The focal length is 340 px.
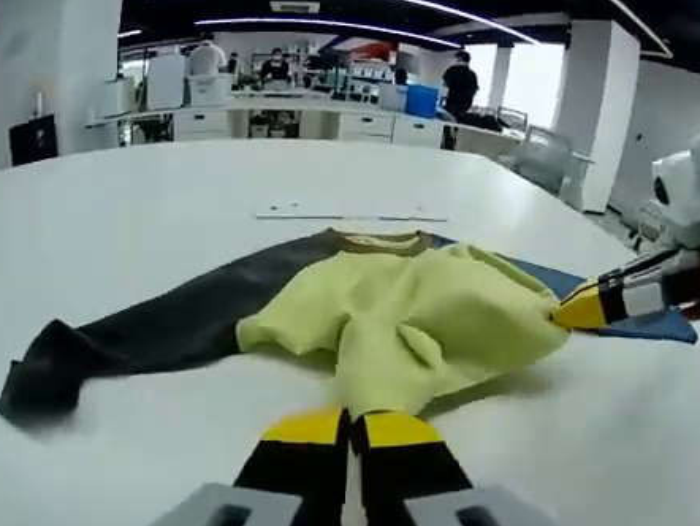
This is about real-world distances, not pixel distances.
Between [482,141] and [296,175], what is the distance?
2.672 metres

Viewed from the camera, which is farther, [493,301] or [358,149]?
[358,149]

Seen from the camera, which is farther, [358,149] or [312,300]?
[358,149]

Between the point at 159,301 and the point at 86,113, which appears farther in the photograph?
the point at 86,113

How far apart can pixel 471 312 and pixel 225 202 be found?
43.5 centimetres

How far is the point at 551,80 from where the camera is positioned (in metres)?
3.823

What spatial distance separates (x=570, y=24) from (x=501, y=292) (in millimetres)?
5128

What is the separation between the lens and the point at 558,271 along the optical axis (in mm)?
399

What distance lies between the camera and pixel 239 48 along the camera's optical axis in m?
5.059

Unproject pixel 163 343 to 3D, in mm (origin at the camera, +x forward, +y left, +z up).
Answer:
(225, 144, -61)

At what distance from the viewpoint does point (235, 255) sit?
14.75 inches

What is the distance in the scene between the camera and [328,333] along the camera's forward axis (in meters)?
0.246

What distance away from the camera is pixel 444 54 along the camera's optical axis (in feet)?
18.239

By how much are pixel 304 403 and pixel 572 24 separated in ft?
16.894

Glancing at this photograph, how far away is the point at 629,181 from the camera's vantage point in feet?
10.714

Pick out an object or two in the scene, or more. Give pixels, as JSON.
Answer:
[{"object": "large white round desk", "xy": [16, 238]}]

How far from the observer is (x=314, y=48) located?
5331 mm

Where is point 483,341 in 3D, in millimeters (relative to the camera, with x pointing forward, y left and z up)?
(223, -96, -56)
